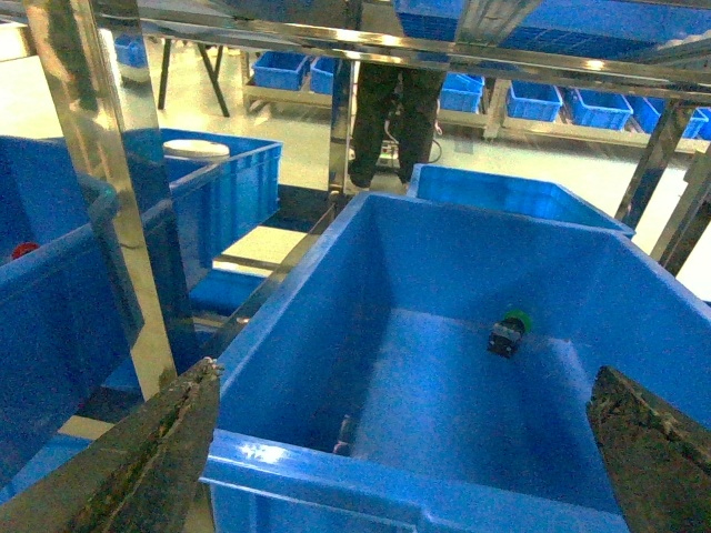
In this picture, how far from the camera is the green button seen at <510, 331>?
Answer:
58 cm.
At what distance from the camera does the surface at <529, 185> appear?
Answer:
101 cm.
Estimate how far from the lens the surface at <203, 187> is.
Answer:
63 cm.
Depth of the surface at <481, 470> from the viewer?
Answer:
42 cm.
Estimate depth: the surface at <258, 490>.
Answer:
19 cm.
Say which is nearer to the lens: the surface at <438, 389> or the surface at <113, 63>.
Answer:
The surface at <113, 63>.
